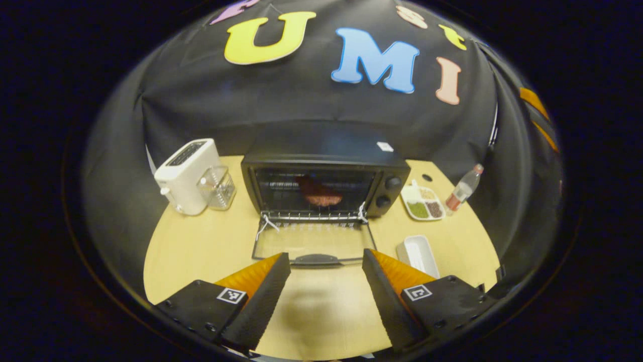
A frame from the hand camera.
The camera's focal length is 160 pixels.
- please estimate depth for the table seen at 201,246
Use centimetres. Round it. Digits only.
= 31
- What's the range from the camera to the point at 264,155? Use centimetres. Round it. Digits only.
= 29
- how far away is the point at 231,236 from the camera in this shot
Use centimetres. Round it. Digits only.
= 35
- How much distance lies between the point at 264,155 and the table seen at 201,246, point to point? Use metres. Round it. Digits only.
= 0.33
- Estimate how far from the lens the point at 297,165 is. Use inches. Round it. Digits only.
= 11
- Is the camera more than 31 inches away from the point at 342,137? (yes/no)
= No.
